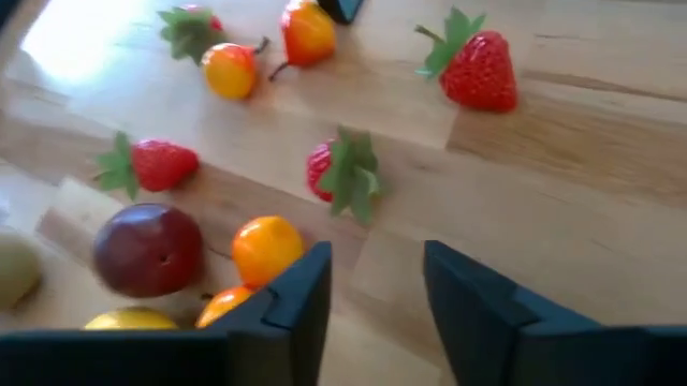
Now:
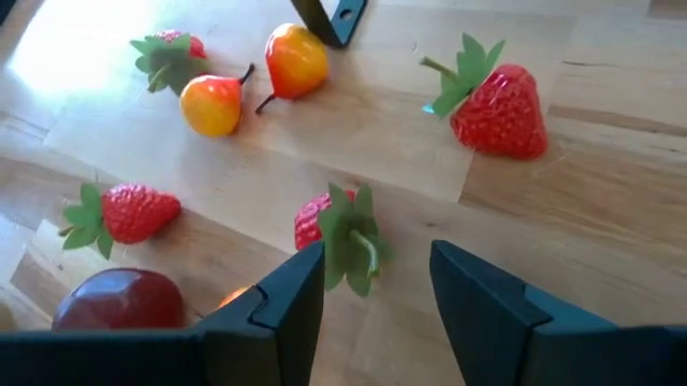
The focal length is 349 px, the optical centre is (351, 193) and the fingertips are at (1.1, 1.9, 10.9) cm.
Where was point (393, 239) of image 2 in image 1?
[390, 180]
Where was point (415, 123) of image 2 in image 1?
[410, 86]
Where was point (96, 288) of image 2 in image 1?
[131, 215]
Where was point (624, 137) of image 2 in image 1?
[580, 94]
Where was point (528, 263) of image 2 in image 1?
[503, 197]
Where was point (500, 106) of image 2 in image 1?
[479, 62]
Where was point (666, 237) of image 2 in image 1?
[613, 172]
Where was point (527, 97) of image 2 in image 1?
[500, 55]
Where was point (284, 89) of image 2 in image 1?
[297, 56]
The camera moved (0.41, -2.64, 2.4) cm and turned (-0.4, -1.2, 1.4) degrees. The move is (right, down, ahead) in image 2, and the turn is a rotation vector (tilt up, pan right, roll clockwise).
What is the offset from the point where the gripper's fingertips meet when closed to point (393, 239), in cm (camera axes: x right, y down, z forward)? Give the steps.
Match in image 1: (390, 180)
Lens distortion: small
Corrected for the turn = (390, 180) rotated by (0.4, 1.2, -1.4) degrees = (397, 176)
Disparity in y = 176 - 239 = -63 px
Pixels from centre = 176 - 193 = -17 px
Depth = (focal length × move down - pixels from centre × move ahead) / disparity = (349 × (-2.64) - (-17) × 2.4) / (-63) = (-921.36 - (-40.8)) / (-63) = -880.56 / (-63) = 14.0 cm
Right of the camera = (x - centre x) × depth / focal length = (393 - 351) × 14.0 / 349 = 1.7 cm
Down from the camera = (y - centre y) × depth / focal length = (239 - 193) × 14.0 / 349 = 1.8 cm
Offset = (right, down, depth) - fingertips = (1.7, 1.8, 14.0) - (1.1, 1.9, 10.9) = (0.6, -0.1, 3.1) cm
Between the fingers? no
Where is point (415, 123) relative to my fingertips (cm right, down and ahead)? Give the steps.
Match in image 1: (410, 86)
Lens distortion: small
Corrected for the turn = (410, 86) rotated by (0.4, 1.2, -1.4) degrees = (415, 81)
Disparity in y = 81 - 123 = -42 px
Pixels from centre = 81 - 193 = -112 px
Depth = (focal length × move down - pixels from centre × move ahead) / disparity = (349 × (-2.64) - (-112) × 2.4) / (-42) = (-921.36 - (-268.8)) / (-42) = -652.56 / (-42) = 15.5 cm
Right of the camera = (x - centre x) × depth / focal length = (415 - 351) × 15.5 / 349 = 2.8 cm
Down from the camera = (y - centre y) × depth / focal length = (123 - 193) × 15.5 / 349 = -3.1 cm
Offset = (right, down, depth) - fingertips = (2.8, -3.1, 15.5) - (1.1, 1.9, 10.9) = (1.7, -5.0, 4.6) cm
Between the fingers? no
